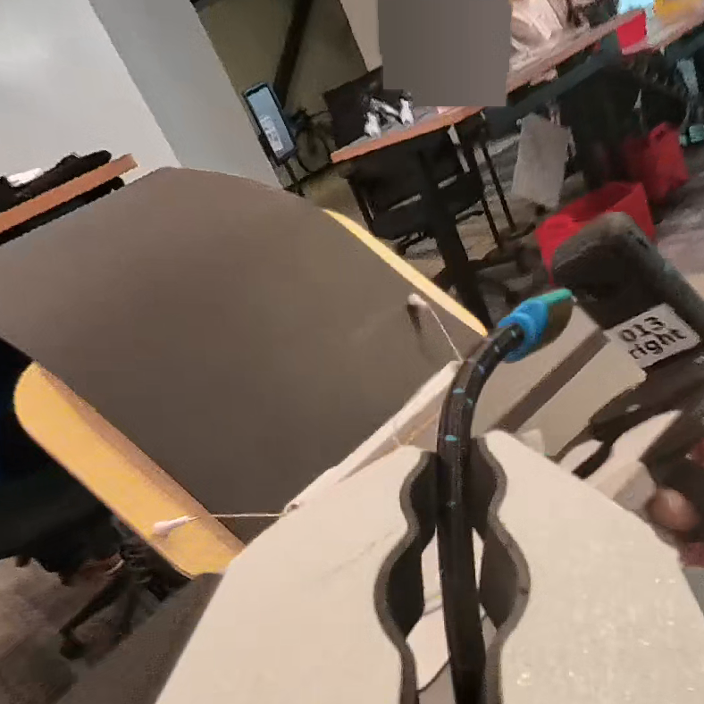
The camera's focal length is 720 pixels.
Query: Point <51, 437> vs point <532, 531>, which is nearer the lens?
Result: point <532, 531>
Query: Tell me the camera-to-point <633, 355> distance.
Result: 366 mm
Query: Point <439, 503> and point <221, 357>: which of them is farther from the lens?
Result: point <221, 357>
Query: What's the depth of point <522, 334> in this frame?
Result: 163 mm
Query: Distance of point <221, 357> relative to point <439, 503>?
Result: 483 mm
